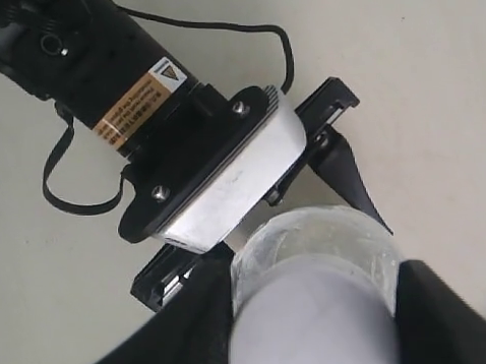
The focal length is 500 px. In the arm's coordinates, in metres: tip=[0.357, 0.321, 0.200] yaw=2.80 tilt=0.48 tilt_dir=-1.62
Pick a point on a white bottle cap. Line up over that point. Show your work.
White bottle cap: pixel (314, 349)
Spot straight below the gripper: (315, 300)
Offset right in the picture ≈ 0.003 m
Offset up in the picture ≈ -0.003 m
Picture right, in the arm's axes = (cos(yaw), sin(yaw)) = (cos(2.80), sin(2.80)) = (-0.942, 0.335)
Picture up, in the arm's axes = (-sin(yaw), cos(yaw)) = (-0.335, -0.942)
Move = offset right · picture right + offset up · picture up = 0.003 · (-0.942, 0.335) + (-0.003) · (-0.335, -0.942) = (-0.002, 0.004) m
New position = tip + move = (0.357, 0.321) + (-0.002, 0.004) = (0.355, 0.325) m
Length of the move = √((-0.002)² + 0.004²) = 0.004 m
Lined up to begin with (within 0.02 m)? 0.004 < 0.02, so yes
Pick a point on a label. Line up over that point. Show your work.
Label: pixel (165, 77)
Spot straight below the gripper: (315, 300)
Offset right in the picture ≈ -0.091 m
Offset up in the picture ≈ 0.086 m
Picture right, in the arm's axes = (cos(yaw), sin(yaw)) = (cos(2.80), sin(2.80)) = (-0.942, 0.335)
Picture up, in the arm's axes = (-sin(yaw), cos(yaw)) = (-0.335, -0.942)
Move = offset right · picture right + offset up · picture up = -0.091 · (-0.942, 0.335) + 0.086 · (-0.335, -0.942) = (0.057, -0.111) m
New position = tip + move = (0.357, 0.321) + (0.057, -0.111) = (0.414, 0.210) m
Length of the move = √(0.057² + (-0.111)²) = 0.125 m
Lined up to begin with (within 0.02 m)? 0.125 ≥ 0.02, so no
